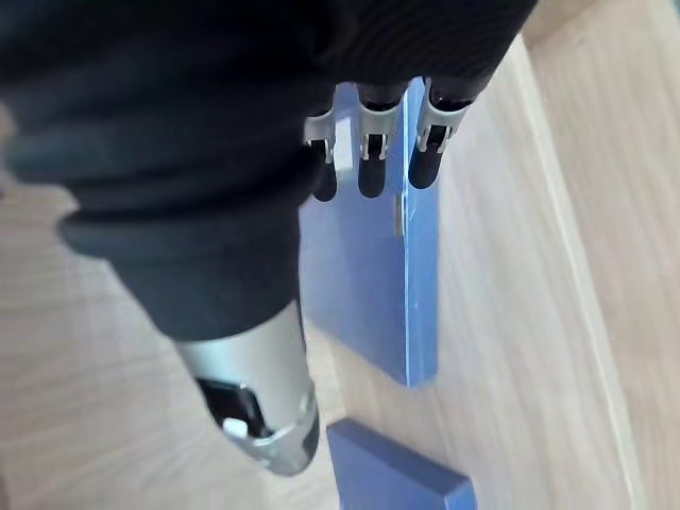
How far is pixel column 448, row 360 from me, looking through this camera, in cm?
I'd say 26.3 cm.
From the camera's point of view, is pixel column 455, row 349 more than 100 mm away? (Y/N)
Y.
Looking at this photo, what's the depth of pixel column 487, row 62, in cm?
That's 6.6 cm.
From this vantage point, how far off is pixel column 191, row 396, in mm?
Roughly 412 mm from the viewpoint.
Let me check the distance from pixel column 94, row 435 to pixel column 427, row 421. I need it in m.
Approximately 0.369 m.
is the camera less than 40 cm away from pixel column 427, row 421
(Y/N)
Y.
